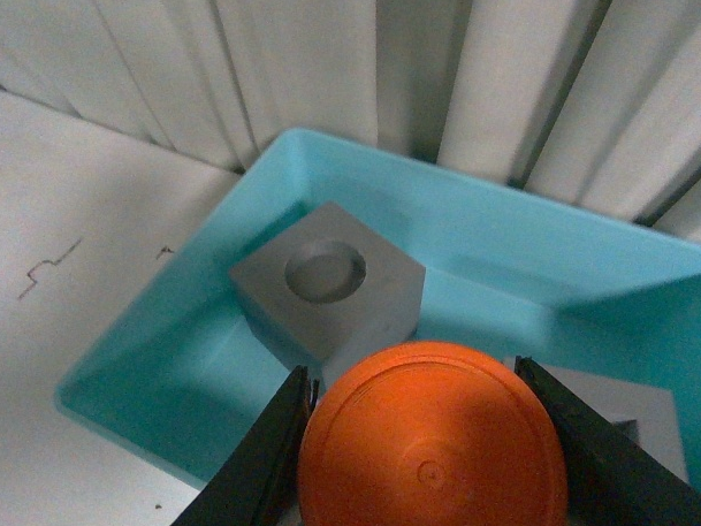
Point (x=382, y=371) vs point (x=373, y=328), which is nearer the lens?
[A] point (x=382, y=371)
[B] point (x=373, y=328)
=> A
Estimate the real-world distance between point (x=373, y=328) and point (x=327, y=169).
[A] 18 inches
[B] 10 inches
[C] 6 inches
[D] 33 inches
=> C
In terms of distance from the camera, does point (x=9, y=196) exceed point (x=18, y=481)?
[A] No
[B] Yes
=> B
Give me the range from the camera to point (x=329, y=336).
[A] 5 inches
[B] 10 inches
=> B
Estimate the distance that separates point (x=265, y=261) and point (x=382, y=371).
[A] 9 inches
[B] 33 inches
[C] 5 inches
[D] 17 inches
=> A
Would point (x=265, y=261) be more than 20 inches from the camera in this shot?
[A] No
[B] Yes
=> A
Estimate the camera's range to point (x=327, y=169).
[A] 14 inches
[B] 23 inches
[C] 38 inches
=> A
